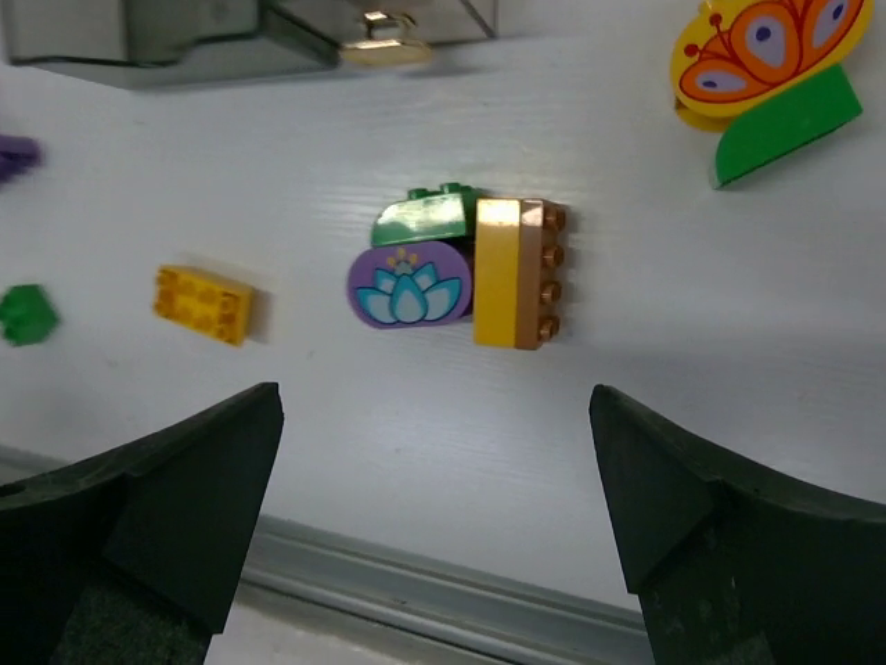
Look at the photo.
The length of the yellow brick located at <496, 263> is about 2.4 in.
The yellow brick located at <496, 263> has a width of 0.7 in.
From the viewpoint of this photo, the green brick located at <29, 319> is 14.4 in away.
Of the yellow brick located at <496, 263> and the yellow lego located at <208, 304>, the more distant from the viewpoint is the yellow lego.
